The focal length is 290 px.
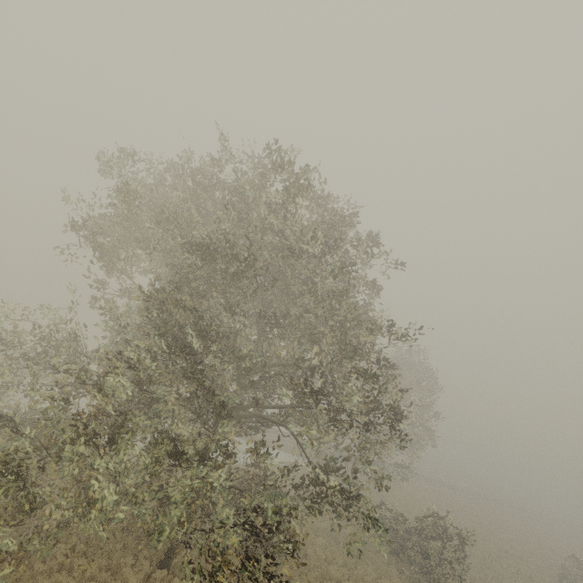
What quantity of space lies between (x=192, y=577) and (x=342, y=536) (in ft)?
43.7

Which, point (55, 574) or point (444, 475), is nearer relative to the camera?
point (55, 574)

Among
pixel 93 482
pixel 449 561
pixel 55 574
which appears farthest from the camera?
pixel 449 561

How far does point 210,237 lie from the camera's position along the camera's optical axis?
8.77 metres

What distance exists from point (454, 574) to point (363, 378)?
1476 centimetres

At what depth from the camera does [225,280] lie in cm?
918

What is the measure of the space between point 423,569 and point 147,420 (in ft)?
60.0

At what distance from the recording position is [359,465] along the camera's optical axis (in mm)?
10945

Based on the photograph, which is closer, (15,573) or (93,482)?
(93,482)

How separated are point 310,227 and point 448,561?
1904 centimetres

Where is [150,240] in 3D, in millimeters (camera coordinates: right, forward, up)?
(-5515, 11422, 1981)

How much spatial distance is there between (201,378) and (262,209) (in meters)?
5.41

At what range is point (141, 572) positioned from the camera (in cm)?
965

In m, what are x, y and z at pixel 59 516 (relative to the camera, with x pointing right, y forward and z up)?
(-6.11, 7.69, -5.95)

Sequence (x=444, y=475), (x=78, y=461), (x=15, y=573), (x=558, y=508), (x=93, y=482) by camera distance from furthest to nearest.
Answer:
1. (x=558, y=508)
2. (x=444, y=475)
3. (x=15, y=573)
4. (x=78, y=461)
5. (x=93, y=482)

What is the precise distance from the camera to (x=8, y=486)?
7238 mm

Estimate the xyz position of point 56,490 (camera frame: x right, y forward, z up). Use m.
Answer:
(-6.60, 8.17, -5.58)

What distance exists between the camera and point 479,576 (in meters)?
18.9

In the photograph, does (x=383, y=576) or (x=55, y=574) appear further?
(x=383, y=576)

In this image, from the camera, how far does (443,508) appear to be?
31172mm
